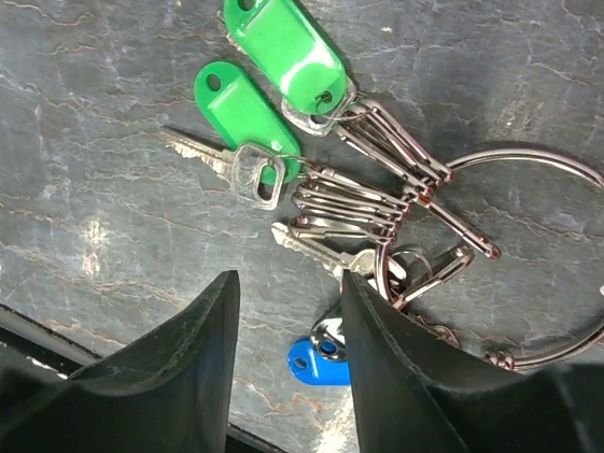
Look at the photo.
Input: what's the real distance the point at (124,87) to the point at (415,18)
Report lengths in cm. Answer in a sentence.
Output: The direct distance between the point at (124,87) and the point at (415,18) works out to 10.7 cm.
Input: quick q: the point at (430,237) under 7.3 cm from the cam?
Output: no
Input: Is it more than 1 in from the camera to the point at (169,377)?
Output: yes
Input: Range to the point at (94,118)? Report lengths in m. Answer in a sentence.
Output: The point at (94,118) appears at a camera distance of 0.182 m.
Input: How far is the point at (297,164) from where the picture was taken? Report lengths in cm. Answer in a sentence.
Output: The distance between the lens and the point at (297,164) is 16.4 cm.
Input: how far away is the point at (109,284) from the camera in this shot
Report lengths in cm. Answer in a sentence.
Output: The camera is separated from the point at (109,284) by 21.8 cm.
